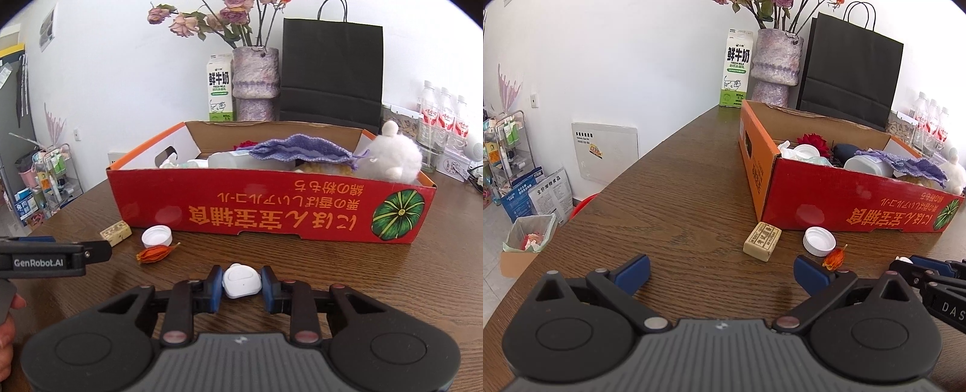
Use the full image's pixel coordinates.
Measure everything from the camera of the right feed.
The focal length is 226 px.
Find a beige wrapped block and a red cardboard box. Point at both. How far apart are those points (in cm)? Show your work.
Beige wrapped block: pixel (762, 241), depth ~ 17.3 cm
Red cardboard box: pixel (861, 209), depth ~ 18.5 cm
Gap across the image ~ 10.2 cm
Depth gap = 18.5 - 17.3 = 1.2 cm
Total distance = sqrt(gap across the image**2 + depth gap**2) = sqrt(10.2**2 + 1.2**2) = 10.3 cm
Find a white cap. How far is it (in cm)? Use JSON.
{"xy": [819, 241], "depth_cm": 18.2}
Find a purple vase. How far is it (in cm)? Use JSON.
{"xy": [775, 65], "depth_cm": 47.9}
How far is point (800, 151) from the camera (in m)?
0.285
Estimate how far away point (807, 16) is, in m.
0.444
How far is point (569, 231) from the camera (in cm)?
16.9
